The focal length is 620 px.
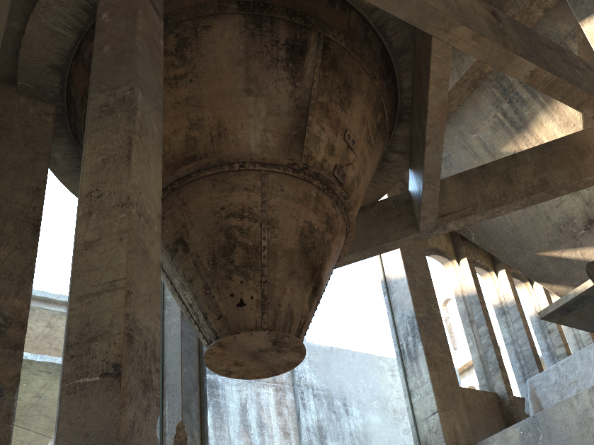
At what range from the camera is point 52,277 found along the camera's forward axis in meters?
19.7

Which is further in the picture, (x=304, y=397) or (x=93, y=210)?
(x=304, y=397)

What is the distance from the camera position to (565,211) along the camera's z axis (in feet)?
32.9

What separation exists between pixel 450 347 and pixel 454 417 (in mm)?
54501

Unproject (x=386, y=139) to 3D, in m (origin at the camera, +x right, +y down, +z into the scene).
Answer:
(0.90, -0.82, 6.47)

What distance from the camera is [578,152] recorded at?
7.03 m

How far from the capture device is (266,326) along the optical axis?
15.4 ft

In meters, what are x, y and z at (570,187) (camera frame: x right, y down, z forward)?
(2.97, -0.37, 6.89)

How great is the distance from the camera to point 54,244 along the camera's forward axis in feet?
65.9

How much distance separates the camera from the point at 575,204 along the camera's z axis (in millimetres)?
9911

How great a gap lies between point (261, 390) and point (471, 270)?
131 ft

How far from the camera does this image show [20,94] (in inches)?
239

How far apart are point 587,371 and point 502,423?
191cm

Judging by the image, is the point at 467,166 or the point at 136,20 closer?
the point at 136,20

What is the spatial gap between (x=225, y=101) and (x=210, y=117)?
0.17 meters

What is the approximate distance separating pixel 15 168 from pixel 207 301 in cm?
214

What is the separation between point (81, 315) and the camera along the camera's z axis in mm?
2757

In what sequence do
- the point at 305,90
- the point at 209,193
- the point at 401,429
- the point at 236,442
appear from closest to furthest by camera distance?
the point at 209,193
the point at 305,90
the point at 236,442
the point at 401,429

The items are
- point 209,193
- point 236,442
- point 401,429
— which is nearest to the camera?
point 209,193

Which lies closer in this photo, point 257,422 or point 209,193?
point 209,193

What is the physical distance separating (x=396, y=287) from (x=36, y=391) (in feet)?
116

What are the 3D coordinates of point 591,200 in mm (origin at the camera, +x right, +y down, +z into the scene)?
(4538, -327, 9749)

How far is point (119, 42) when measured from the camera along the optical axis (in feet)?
13.0
